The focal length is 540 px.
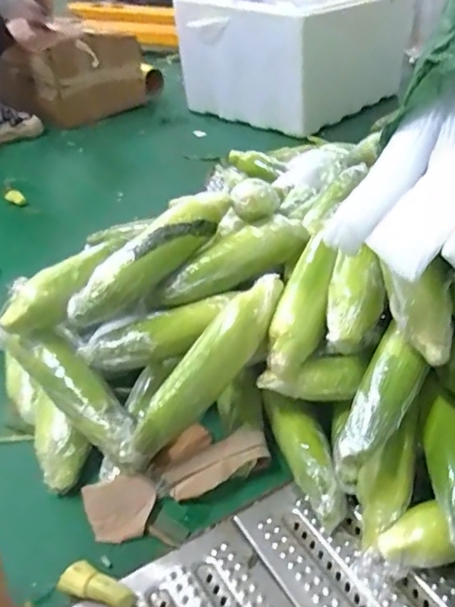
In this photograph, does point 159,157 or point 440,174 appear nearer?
point 440,174

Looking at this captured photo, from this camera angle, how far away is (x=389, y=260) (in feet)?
1.365

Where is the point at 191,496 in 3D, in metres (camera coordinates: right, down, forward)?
(-0.036, 0.211, 0.588)

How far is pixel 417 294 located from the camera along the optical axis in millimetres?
483

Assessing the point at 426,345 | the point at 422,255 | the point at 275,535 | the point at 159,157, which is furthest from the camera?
the point at 159,157

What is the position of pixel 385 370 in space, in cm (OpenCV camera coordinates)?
(15.1, 6.4, 49.5)

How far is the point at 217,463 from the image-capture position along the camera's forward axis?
595 mm

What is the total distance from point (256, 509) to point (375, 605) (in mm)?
162

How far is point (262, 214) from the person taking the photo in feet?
2.131

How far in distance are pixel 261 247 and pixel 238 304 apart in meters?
0.104

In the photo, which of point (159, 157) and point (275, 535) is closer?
point (275, 535)

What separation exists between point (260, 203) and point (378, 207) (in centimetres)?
21.9

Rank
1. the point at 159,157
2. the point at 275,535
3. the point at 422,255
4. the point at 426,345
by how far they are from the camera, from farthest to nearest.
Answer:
the point at 159,157 > the point at 275,535 > the point at 426,345 > the point at 422,255

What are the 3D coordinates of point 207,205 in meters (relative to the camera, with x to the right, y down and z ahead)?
(-0.018, -0.113, 0.665)

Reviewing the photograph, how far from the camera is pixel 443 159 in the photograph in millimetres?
442

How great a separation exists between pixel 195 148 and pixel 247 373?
3.421 feet

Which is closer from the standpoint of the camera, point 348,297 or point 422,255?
point 422,255

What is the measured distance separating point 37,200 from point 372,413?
1.025 meters

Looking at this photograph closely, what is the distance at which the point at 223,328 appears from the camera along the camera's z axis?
578 mm

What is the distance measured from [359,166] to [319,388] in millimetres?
349

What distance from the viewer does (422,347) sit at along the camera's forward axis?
47.0cm

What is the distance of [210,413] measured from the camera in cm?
69.1

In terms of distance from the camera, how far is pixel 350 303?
0.530 m
